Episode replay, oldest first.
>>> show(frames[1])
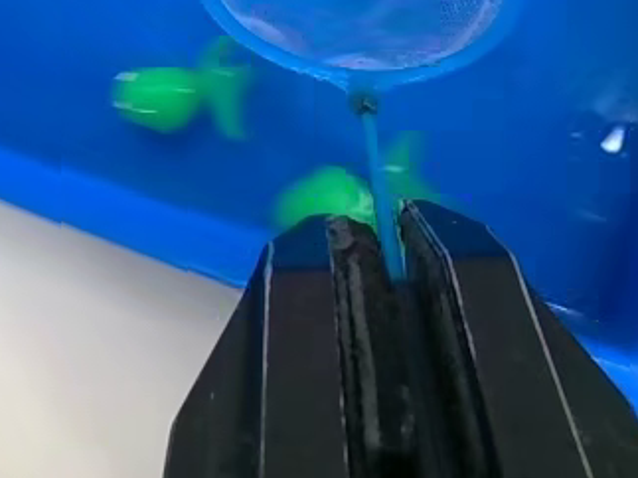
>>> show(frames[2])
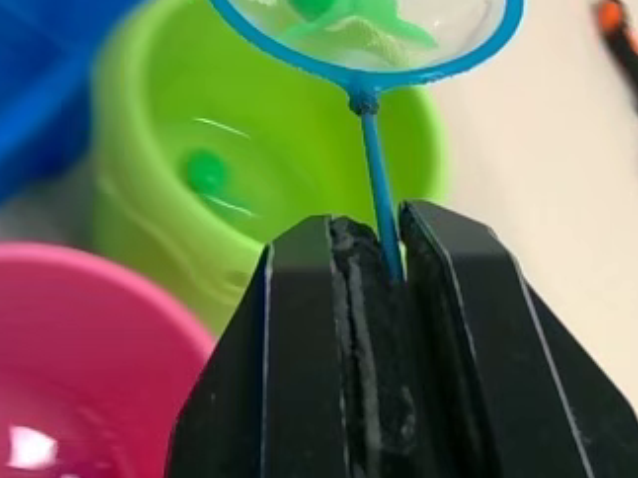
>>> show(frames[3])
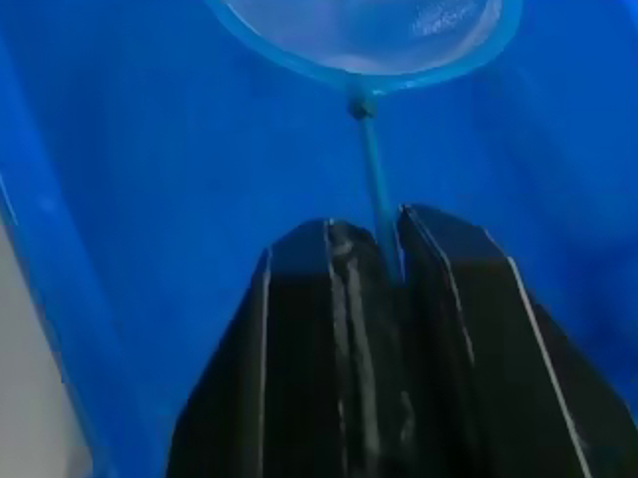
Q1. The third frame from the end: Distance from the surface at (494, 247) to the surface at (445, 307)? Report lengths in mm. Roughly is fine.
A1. 9 mm.

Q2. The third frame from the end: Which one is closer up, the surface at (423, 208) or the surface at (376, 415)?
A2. The surface at (376, 415).

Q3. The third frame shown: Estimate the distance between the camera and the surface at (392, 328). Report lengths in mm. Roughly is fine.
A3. 71 mm.

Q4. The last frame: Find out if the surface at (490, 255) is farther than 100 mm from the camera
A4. No.

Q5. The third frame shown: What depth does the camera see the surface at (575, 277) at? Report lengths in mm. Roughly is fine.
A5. 249 mm.

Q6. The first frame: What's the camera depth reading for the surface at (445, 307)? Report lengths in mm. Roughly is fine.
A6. 70 mm.

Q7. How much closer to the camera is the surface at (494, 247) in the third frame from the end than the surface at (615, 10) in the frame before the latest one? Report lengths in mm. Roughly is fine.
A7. 406 mm.

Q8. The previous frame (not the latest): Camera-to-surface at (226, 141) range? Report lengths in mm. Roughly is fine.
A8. 285 mm.

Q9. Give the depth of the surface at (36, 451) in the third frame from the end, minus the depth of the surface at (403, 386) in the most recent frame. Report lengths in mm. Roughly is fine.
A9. 167 mm.

